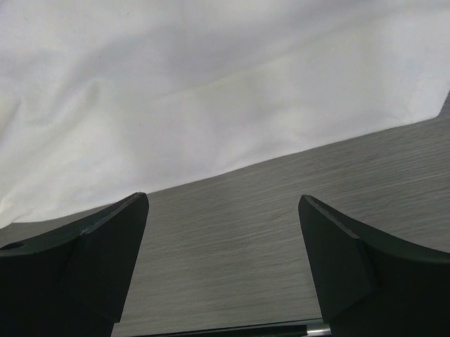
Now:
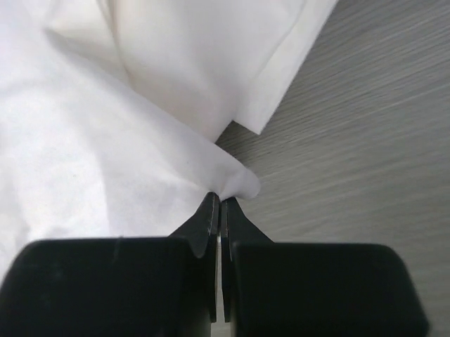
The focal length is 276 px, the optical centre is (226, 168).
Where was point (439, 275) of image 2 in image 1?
hidden
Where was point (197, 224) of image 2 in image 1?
on the gripper
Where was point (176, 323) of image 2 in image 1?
on the gripper
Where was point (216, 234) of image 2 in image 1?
on the gripper
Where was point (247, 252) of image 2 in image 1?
on the gripper
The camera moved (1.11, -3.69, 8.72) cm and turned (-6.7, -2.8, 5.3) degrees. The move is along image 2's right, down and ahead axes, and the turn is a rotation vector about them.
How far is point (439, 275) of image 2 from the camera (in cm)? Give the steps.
In image 1: hidden, so can't triangulate
Depth by eye ≈ 20.3 cm
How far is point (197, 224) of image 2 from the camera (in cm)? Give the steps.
In image 1: it moves with the camera, so can't triangulate
Depth by eye ≈ 10.0 cm
